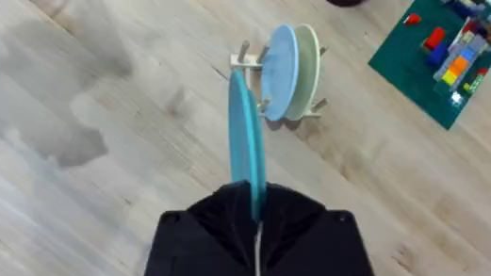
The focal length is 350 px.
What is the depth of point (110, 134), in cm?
44.7
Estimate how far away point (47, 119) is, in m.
0.44
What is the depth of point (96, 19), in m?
0.46
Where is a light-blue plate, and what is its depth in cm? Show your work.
Pixel: (280, 64)
Endpoints: (274, 119), (286, 25)
Size in the image = √((286 − 274)² + (119 − 25)²) = 95 px
Actual size ≈ 10.8 cm
Distance = focal length × actual size ÷ size in the image = 350 × 10.8 ÷ 95 = 39.8 cm
